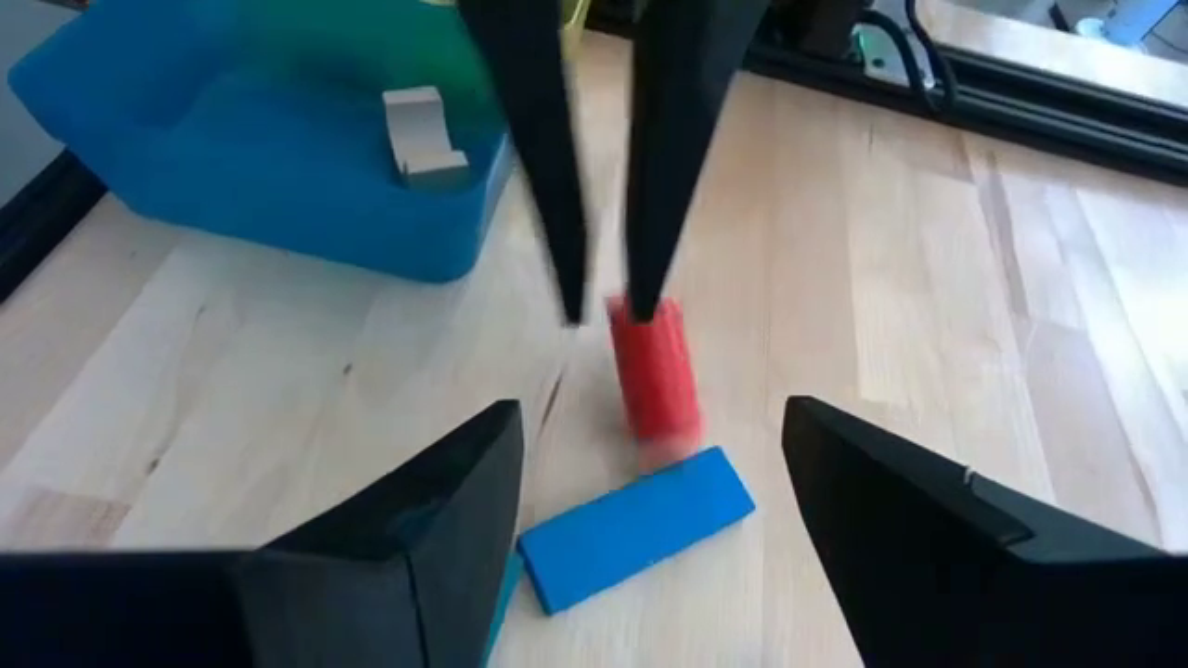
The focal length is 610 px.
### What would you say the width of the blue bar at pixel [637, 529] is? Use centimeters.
3.0 cm wide.

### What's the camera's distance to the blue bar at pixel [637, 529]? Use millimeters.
Depth: 228 mm.

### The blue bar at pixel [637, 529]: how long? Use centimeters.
It's about 9.2 cm long.

